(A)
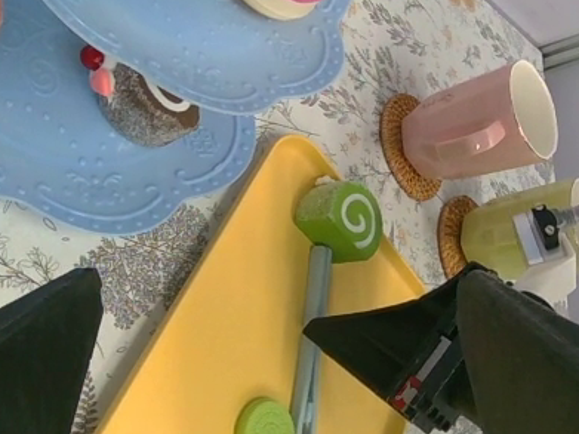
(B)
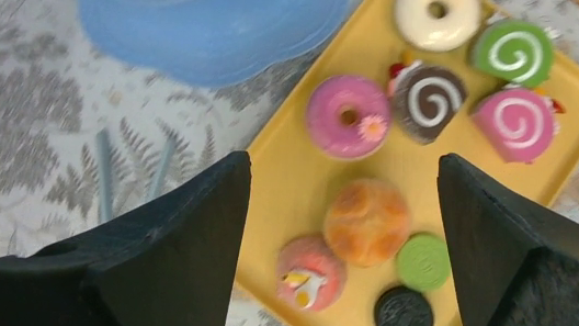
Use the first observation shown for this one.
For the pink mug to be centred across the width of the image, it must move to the left.
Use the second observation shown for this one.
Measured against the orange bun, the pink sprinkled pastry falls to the right in the image.
